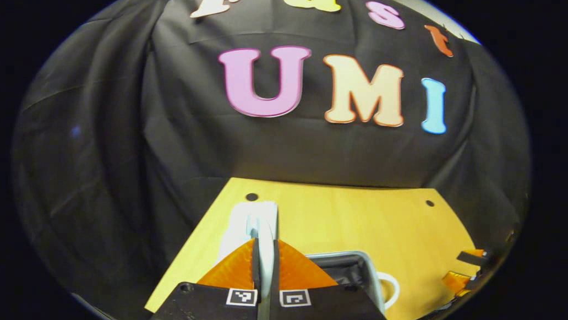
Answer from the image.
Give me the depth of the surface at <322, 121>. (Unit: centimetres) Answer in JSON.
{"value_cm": 63.7}
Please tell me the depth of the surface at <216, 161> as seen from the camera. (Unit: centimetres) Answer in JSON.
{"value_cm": 76.6}
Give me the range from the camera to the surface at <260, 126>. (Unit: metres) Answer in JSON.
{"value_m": 0.667}
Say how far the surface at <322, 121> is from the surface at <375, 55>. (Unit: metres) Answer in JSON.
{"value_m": 0.383}
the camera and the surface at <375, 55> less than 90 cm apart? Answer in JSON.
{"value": true}
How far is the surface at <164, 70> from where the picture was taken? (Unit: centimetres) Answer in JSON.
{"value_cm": 54.1}
